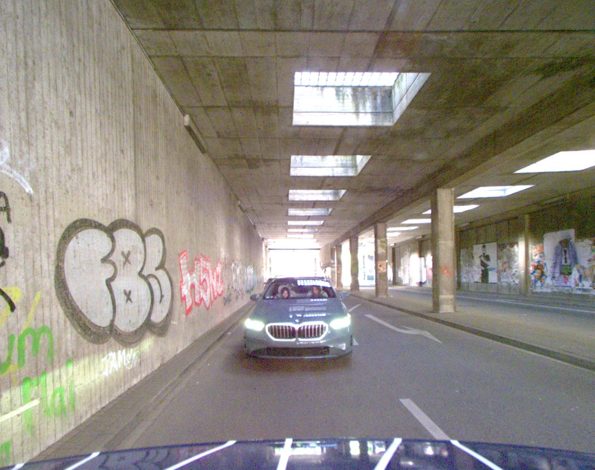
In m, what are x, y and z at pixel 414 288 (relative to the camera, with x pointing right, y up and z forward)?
(11.06, -5.12, 30.46)

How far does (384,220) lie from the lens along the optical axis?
16.5 m

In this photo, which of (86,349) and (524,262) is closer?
(86,349)

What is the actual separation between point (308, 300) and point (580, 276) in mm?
14629

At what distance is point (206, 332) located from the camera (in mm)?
8114

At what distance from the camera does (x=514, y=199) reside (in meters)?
15.7

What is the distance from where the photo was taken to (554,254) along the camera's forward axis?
16366mm

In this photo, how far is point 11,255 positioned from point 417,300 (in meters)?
17.8

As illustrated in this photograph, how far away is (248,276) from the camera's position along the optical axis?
1739 centimetres

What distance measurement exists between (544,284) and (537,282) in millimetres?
462

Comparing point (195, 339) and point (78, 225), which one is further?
point (195, 339)

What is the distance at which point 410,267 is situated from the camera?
115ft

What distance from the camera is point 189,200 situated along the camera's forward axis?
7.30 metres

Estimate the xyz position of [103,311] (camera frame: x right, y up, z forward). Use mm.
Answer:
(-2257, -883, 3583)

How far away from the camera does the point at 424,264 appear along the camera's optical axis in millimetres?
31673

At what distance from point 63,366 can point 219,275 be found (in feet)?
23.7

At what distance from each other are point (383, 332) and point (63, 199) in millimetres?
7870

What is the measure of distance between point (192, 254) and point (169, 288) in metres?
1.69

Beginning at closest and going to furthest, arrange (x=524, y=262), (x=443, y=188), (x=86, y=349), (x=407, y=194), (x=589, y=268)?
(x=86, y=349), (x=443, y=188), (x=407, y=194), (x=589, y=268), (x=524, y=262)

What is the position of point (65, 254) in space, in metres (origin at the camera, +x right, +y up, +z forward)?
(-2.28, -0.20, 3.09)

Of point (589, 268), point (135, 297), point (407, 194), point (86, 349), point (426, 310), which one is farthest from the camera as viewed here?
point (589, 268)

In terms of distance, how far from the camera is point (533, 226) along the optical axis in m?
17.9

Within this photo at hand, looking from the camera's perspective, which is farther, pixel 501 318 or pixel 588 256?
pixel 588 256
